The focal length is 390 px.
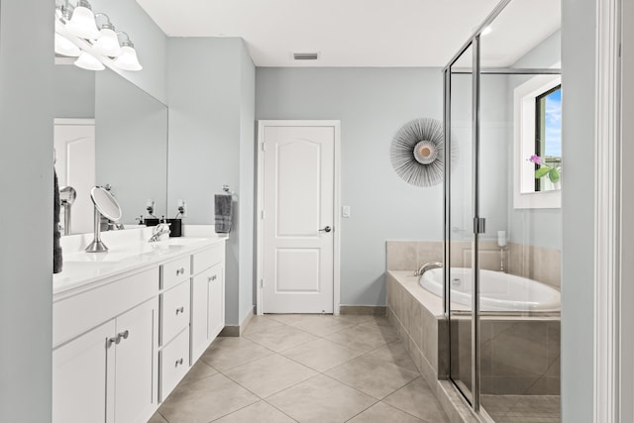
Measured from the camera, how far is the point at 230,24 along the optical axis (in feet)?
10.6

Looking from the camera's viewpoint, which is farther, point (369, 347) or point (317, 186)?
point (317, 186)

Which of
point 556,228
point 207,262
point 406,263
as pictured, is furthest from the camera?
point 406,263

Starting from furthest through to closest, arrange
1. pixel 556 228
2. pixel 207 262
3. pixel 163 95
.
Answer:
pixel 163 95, pixel 207 262, pixel 556 228

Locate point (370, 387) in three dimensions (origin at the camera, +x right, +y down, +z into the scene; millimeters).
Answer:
(339, 1107, 2480)

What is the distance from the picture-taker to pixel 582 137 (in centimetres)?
102

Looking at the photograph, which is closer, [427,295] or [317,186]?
[427,295]

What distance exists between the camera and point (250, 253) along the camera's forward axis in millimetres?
3959

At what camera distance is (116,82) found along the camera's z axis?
2.58m

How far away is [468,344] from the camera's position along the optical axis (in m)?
1.99

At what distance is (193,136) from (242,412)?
2310 mm

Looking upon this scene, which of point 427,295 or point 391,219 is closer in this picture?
point 427,295

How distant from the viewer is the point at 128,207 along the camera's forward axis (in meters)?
2.76

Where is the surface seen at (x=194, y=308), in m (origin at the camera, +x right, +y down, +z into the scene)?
(-0.79, 0.63, 2.55)

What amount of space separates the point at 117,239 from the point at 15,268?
2150 mm

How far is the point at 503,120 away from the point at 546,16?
1.40 ft

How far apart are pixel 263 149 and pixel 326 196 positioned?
0.84 meters

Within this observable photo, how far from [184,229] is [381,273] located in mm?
2052

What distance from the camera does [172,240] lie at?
3.13m

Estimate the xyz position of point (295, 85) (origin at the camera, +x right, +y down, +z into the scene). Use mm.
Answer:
(-226, -1336, 4195)

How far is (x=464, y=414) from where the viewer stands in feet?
6.22

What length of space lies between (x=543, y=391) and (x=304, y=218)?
3.04 meters

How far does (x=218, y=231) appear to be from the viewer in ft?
11.0
